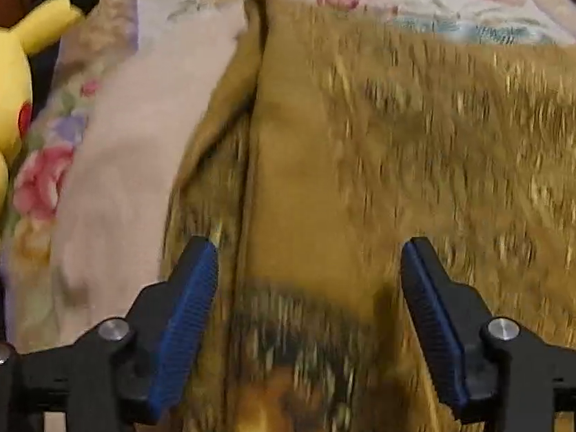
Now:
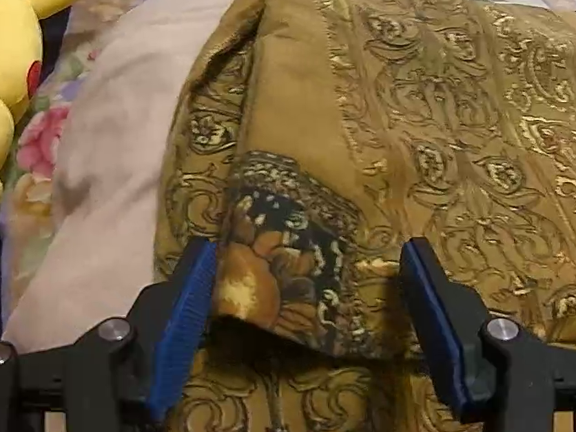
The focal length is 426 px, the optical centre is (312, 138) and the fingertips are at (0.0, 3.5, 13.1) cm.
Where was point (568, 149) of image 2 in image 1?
out of view
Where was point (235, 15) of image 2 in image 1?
[227, 93]
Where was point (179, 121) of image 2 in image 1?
[172, 226]
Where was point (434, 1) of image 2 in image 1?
[439, 62]
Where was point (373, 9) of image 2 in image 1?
[374, 79]
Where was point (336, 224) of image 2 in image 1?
[347, 346]
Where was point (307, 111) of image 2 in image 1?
[310, 222]
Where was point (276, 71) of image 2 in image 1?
[274, 176]
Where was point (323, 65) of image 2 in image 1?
[324, 160]
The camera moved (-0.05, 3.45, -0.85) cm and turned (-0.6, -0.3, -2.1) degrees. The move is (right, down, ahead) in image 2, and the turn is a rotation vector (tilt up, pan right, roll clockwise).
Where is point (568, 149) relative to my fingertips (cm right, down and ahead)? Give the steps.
Match in image 1: out of view, so can't triangulate
Depth ≈ 17.6 cm
Right of the camera ≈ 12.2 cm
Down from the camera ≈ 0.5 cm
From the fingertips = (right, down, depth) - fingertips = (12.2, 0.5, 17.6) - (0.0, 3.5, 13.1) = (12.2, -3.0, 4.5) cm
Between the fingers? no
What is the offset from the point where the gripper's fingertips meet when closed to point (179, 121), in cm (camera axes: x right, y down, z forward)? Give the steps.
Match in image 1: (172, 226)
Lens distortion: small
Without the rotation = (172, 226) rotated by (0.6, 0.3, 2.1) degrees = (172, 216)
Disparity in y = 216 - 121 = 95 px
Pixels from centre = 216 - 138 = 78 px
Depth = (focal length × move down - pixels from centre × move ahead) / disparity = (426 × 3.45 - 78 × (-0.85)) / 95 = (1469.7 - (-66.3)) / 95 = 1536 / 95 = 16.2 cm
Right of the camera ≈ -5.2 cm
Down from the camera ≈ -0.7 cm
From the fingertips = (right, down, depth) - fingertips = (-5.2, -0.7, 16.2) - (0.0, 3.5, 13.1) = (-5.2, -4.2, 3.1) cm
Between the fingers? no
